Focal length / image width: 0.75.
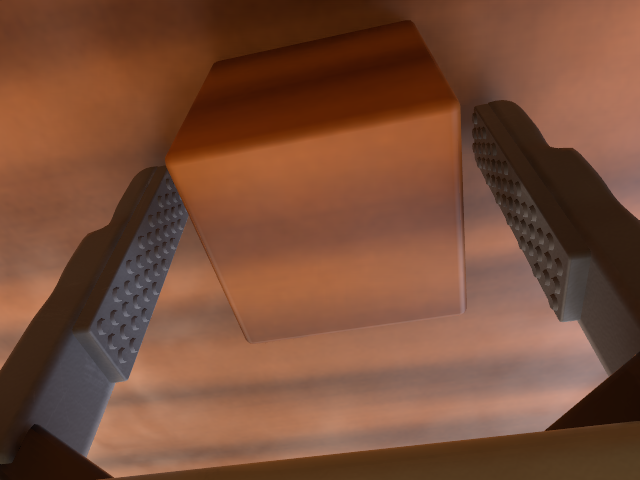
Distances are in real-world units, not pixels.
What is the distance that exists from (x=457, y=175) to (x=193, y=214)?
47 mm

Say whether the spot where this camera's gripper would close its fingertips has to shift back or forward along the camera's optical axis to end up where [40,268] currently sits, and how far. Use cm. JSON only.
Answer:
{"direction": "forward", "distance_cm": 3.0}

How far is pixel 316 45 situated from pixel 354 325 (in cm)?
6.4

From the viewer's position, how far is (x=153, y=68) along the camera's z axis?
12.2 centimetres

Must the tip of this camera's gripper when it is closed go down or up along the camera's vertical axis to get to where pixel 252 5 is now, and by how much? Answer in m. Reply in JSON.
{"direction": "up", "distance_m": 0.033}

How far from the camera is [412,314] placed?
0.10 meters

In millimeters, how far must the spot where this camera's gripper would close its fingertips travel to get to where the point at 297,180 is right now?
51

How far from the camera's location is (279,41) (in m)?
0.12

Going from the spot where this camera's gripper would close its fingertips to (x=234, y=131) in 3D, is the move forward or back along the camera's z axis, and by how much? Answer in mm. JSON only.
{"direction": "back", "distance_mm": 50}

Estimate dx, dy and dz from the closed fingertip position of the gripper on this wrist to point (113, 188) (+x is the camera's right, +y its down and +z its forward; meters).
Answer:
(-0.061, 0.006, 0.010)

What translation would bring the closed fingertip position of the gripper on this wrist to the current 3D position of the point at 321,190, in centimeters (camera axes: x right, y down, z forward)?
(0.0, 1.3, -4.8)

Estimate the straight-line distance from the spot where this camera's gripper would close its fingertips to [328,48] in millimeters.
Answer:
32

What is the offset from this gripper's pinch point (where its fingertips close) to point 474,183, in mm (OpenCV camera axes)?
(45, 5, 9)

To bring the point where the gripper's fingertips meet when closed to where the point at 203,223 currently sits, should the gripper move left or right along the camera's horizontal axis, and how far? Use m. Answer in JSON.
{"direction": "left", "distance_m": 0.022}

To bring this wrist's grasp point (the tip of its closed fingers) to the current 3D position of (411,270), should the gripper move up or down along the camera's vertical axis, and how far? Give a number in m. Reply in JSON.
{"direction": "down", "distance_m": 0.028}

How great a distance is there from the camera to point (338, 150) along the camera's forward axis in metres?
0.08

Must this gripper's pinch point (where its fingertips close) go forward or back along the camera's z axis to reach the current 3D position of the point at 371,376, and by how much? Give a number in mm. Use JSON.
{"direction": "forward", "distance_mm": 66}

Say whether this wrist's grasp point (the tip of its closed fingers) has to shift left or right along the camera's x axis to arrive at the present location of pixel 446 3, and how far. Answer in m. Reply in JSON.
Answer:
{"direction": "right", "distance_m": 0.029}

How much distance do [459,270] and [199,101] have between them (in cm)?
6.2

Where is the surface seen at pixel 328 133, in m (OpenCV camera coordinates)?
(0.001, -0.017, 0.079)
